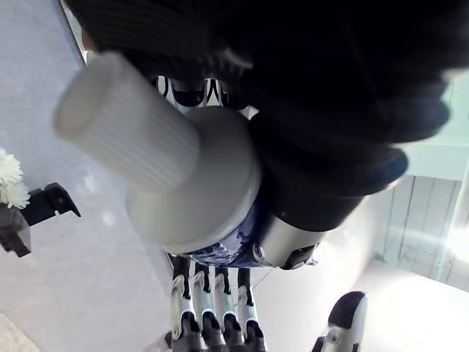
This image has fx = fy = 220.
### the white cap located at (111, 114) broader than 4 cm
nope

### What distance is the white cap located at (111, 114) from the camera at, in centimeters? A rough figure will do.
about 6 cm

